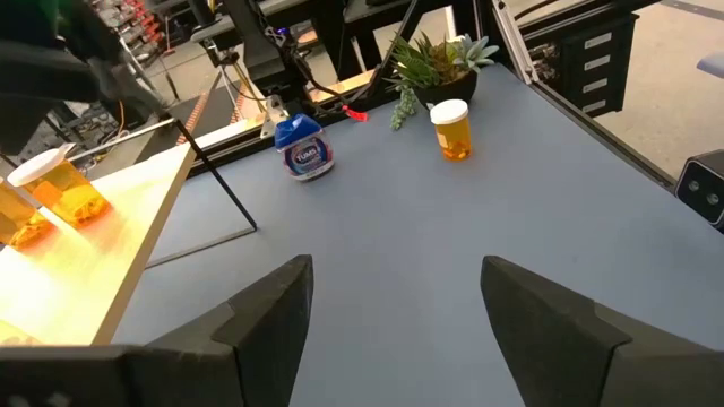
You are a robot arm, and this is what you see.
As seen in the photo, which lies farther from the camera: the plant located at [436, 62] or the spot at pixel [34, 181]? The plant located at [436, 62].
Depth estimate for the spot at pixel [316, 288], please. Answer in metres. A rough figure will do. About 0.39 m.
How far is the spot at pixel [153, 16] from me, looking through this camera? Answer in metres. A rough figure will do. About 4.07 m.
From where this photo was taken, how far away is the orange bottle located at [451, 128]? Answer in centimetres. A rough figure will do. About 45 cm.
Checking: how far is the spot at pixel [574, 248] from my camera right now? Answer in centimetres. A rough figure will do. About 33 cm.
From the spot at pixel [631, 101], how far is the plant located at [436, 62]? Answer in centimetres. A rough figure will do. About 145 cm.
